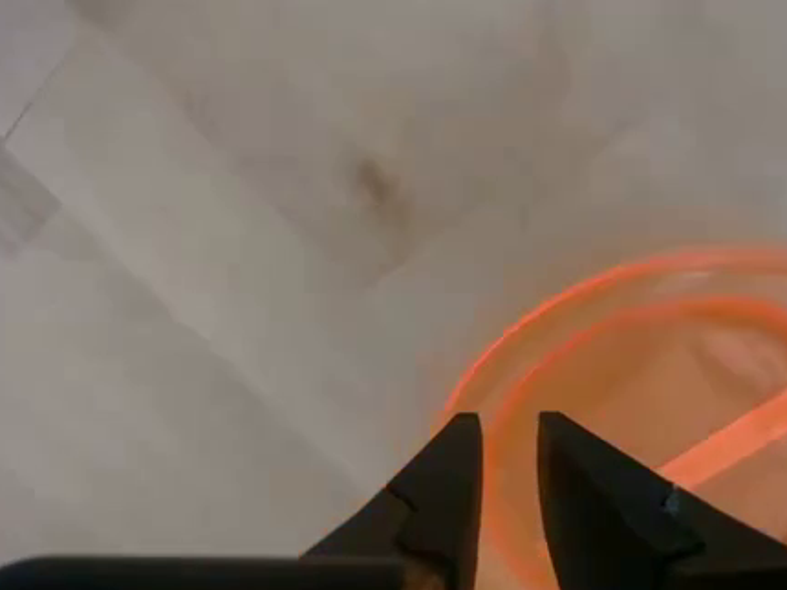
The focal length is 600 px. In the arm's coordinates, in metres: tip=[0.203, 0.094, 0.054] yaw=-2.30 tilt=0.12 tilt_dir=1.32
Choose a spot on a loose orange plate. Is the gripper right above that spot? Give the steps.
Loose orange plate: at (723, 437)
Going straight down, the gripper lands at: (508, 307)
Error right in the picture ≈ 0.065 m
Error up in the picture ≈ -0.037 m
Picture right, in the arm's axes = (cos(yaw), sin(yaw)) = (cos(-2.30), sin(-2.30)) = (-0.666, -0.746)
Picture up, in the arm's axes = (-sin(yaw), cos(yaw)) = (0.746, -0.666)
Move = error right × picture right + error up × picture up = 0.065 × (-0.666, -0.746) + (-0.037) × (0.746, -0.666) = (-0.071, -0.024) m
Target = tip + move = (0.203, 0.094) + (-0.071, -0.024) = (0.132, 0.070) m
Length of the move = √((-0.071)² + (-0.024)²) = 0.075 m
Lined up (within 0.02 m)? 0.075 ≥ 0.02, so no
